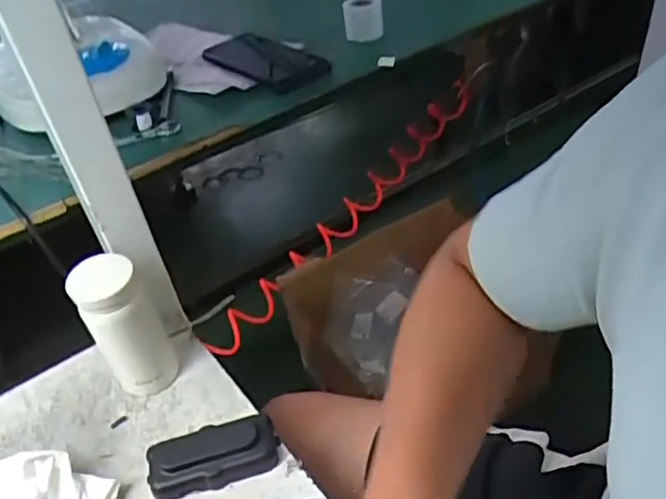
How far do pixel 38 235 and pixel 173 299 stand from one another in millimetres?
137

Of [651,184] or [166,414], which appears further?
[166,414]

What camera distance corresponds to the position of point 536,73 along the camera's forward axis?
3.860 ft

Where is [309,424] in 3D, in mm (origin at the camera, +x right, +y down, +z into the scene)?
(-25, 191, 687)

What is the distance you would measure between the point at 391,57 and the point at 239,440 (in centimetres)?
49.0

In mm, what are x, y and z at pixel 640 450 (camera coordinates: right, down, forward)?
(140, 92, 284)

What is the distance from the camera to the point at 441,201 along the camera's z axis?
1399mm

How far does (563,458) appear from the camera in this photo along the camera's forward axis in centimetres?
59.6

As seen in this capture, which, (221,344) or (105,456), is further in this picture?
(221,344)

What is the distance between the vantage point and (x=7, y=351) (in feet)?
4.604

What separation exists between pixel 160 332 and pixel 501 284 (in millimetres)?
338

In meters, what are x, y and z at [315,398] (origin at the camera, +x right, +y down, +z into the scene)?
(-0.020, 0.171, 0.721)

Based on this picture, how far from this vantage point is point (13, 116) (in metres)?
0.695

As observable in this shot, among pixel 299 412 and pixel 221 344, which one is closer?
pixel 299 412

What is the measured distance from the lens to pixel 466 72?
1.520 meters

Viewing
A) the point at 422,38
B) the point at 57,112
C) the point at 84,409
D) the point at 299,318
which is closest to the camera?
the point at 57,112

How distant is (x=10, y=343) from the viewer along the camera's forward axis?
4.550 feet

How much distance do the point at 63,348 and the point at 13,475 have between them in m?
1.031

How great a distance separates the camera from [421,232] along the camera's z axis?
138.7cm

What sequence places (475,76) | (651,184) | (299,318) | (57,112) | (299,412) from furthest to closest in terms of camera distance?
(475,76) > (299,318) > (299,412) > (57,112) > (651,184)

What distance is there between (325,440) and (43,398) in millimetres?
279

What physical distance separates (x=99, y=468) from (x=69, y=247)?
0.671 ft

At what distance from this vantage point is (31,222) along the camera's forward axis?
60.4 cm
